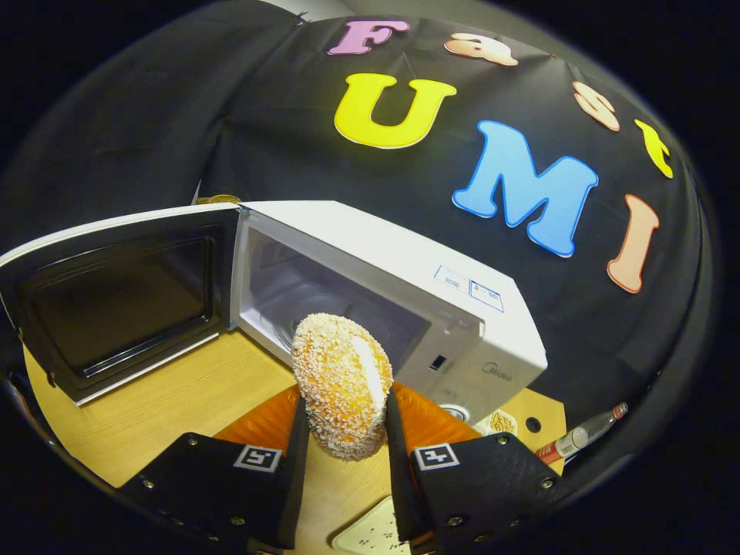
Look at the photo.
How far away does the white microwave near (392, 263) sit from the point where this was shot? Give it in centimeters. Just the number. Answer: 25.0
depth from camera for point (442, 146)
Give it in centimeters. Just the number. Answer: 49.9
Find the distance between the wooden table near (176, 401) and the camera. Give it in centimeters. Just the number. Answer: 20.8
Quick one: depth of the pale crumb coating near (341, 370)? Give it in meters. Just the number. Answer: 0.121
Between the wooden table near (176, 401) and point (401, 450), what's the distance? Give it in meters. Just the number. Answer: 0.321
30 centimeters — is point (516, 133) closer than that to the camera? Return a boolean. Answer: False
